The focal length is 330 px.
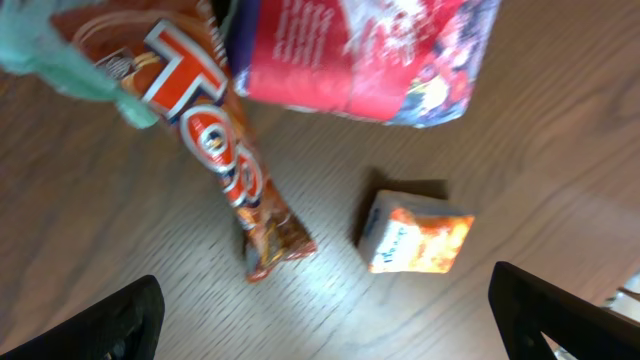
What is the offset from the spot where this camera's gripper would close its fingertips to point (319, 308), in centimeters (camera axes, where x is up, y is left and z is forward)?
(-6.6, -0.2, 15.8)

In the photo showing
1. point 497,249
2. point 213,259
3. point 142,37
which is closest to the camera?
point 142,37

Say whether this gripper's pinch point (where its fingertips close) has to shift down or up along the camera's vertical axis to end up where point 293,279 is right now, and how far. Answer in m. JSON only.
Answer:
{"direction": "down", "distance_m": 0.038}

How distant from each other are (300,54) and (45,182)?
146mm

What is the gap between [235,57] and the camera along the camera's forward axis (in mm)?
131

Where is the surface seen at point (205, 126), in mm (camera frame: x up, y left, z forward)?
(20, 43, 126)

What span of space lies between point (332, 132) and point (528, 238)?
0.237m

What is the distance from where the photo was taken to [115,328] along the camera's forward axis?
0.074 metres

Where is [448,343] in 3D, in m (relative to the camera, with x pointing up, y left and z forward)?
(-0.166, -0.132, 0.323)

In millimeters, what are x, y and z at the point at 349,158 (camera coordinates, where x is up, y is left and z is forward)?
(14, -22, 219)

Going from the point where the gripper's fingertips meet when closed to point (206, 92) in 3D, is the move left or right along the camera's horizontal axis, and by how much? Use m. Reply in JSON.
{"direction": "left", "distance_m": 0.042}

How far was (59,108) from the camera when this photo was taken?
0.156 metres

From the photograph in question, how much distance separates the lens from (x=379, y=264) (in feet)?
0.738

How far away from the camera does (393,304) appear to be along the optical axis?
279 millimetres

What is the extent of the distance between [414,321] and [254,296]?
15.6 centimetres

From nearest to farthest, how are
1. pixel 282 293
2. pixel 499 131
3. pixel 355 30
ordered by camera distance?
pixel 355 30
pixel 282 293
pixel 499 131

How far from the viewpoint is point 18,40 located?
0.115 meters

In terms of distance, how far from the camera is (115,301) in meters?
0.077

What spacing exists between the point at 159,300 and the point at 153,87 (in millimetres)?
72

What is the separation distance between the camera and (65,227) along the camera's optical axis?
0.174m

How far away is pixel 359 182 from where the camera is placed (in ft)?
0.749

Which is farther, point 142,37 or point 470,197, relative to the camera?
point 470,197

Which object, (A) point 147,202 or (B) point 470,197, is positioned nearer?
(A) point 147,202

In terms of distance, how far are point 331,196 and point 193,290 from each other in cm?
11.0

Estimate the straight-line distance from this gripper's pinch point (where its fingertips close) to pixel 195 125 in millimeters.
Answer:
78

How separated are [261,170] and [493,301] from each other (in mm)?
126

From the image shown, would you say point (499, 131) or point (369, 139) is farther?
point (499, 131)
